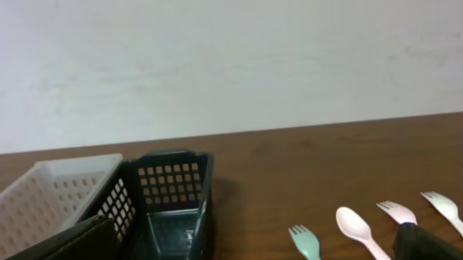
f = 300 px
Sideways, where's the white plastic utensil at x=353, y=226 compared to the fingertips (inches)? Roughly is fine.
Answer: 5 inches right
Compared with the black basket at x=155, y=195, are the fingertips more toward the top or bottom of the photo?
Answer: bottom
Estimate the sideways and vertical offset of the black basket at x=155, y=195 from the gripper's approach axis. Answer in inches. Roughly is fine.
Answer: 5 inches left / 7 inches down
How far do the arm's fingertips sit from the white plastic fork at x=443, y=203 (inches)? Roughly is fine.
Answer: approx. 14 inches
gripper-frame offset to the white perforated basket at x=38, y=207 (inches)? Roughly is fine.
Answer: 11 inches left / 7 inches down / 9 inches forward
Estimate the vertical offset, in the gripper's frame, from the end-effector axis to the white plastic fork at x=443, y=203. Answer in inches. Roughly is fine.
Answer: 6 inches down
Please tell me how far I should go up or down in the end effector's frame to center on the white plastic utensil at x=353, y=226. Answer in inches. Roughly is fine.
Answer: 7 inches down
